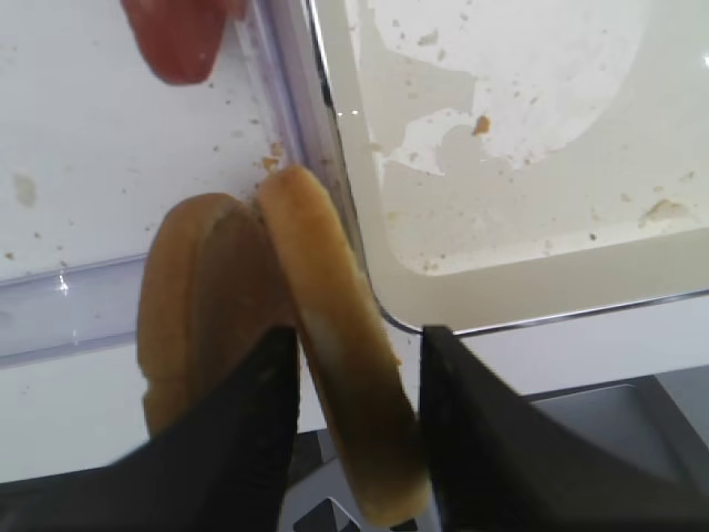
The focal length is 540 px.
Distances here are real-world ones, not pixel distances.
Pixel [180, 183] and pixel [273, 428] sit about 11 cm from each other.
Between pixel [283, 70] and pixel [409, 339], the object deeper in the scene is pixel [409, 339].
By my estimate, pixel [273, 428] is 9 cm from the camera.
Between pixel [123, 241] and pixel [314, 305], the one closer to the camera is pixel [314, 305].
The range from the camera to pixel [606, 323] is 22 cm.
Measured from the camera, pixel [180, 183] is 18 cm away.
